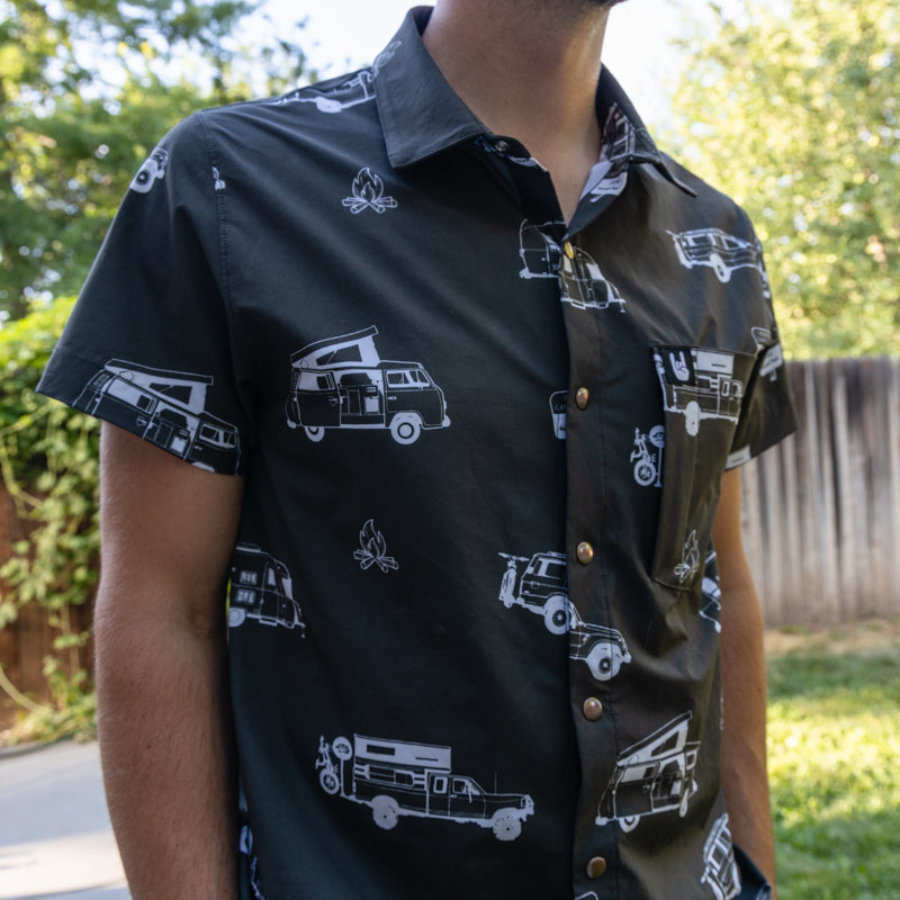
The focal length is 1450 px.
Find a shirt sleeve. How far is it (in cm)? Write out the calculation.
Position in the image: (160, 316)
Opposite edges: (160, 444), (180, 124)
Apparent size = sqrt((180 - 160)^2 + (444 - 124)^2) = 321 px
Physical size: about 16.9 cm
Depth = focal length * physical size / apparent size = 1450 * 16.9 / 321 = 76.3 cm
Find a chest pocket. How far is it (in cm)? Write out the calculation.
Position in the image: (695, 451)
Opposite edges: (677, 588), (709, 348)
Apparent size = sqrt((709 - 677)^2 + (588 - 348)^2) = 242 px
Physical size: about 14.5 cm
Depth = focal length * physical size / apparent size = 1450 * 14.5 / 242 = 86.9 cm
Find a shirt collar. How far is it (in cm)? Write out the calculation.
Position in the image: (449, 117)
Opposite edges: (375, 88), (694, 194)
Apparent size = sqrt((694 - 375)^2 + (194 - 88)^2) = 336 px
Physical size: about 19.7 cm
Depth = focal length * physical size / apparent size = 1450 * 19.7 / 336 = 85.0 cm
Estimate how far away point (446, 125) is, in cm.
82.6
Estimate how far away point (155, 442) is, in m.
0.75
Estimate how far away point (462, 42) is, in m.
0.87
